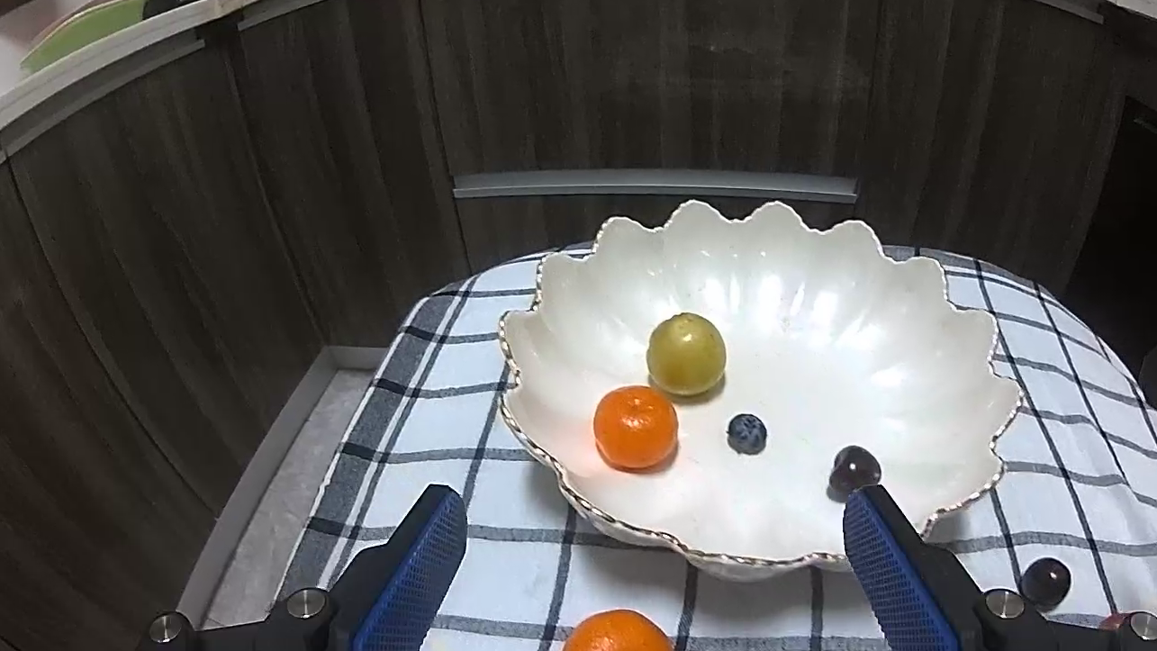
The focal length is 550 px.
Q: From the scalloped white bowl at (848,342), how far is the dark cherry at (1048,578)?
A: Around 20.8 cm
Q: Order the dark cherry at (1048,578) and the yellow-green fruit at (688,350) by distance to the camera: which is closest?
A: The dark cherry
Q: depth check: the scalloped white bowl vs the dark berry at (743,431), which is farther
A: The scalloped white bowl
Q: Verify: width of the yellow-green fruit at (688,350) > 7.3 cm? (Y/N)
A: N
